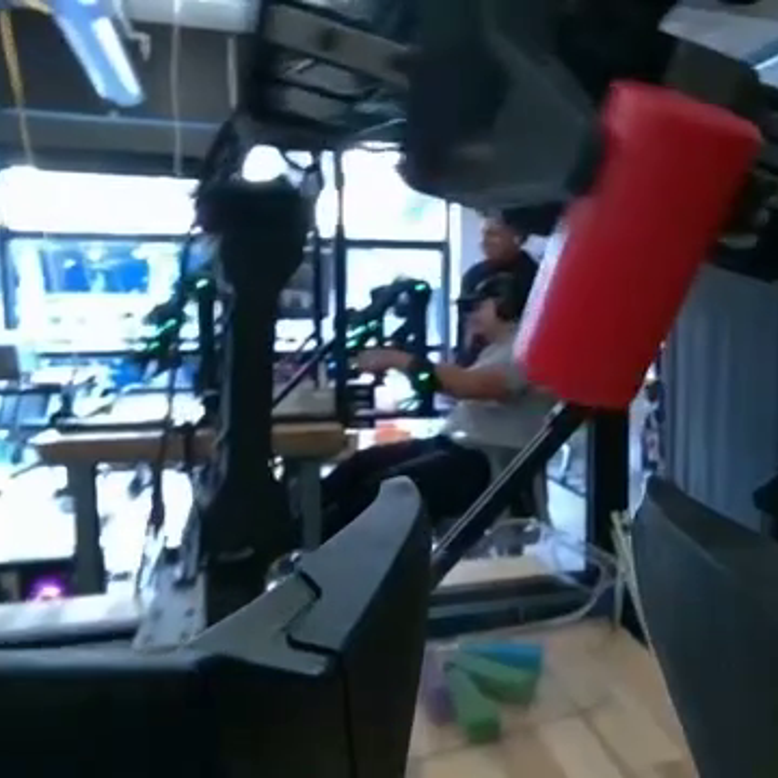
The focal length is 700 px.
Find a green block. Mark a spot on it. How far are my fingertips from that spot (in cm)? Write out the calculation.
Where the fingertips would meet: pixel (530, 517), depth ≈ 11.0 cm
Green block: pixel (508, 681), depth ≈ 55.3 cm
Forward = object depth − fingertip depth = 55.3 − 11.0 = 44.3 cm
Right of the fingertips ≈ 2.5 cm
Down from the fingertips ≈ 20.8 cm
Distance = √(forward² + right² + down²) = √(44.3² + 2.5² + 20.8²) = 49.0 cm
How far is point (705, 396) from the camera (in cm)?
293.8
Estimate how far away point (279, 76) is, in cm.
19.7
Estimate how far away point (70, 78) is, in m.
3.717
